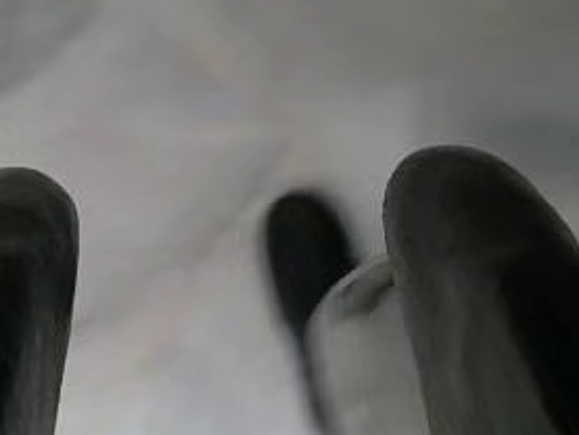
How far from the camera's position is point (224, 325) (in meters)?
0.649

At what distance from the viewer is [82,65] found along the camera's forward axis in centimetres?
63.2

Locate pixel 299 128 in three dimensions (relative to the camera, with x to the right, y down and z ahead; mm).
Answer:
(7, -68, 645)

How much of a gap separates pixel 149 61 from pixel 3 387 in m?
0.595

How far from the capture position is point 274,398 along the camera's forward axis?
0.653 metres

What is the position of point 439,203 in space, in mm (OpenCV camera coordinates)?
(17, -2, 98)

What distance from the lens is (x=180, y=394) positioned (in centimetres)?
64.9

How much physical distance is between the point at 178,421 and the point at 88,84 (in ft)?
0.873

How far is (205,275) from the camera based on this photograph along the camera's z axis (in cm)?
64.6

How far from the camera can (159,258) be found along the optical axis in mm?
644

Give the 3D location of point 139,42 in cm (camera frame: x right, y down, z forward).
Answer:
(-11.5, -13.4, 63.4)

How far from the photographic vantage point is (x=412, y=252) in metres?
0.098

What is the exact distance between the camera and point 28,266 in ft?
0.242

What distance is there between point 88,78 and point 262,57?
13.4 centimetres

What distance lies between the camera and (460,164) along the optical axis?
0.104 m

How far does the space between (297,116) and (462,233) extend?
0.560 m
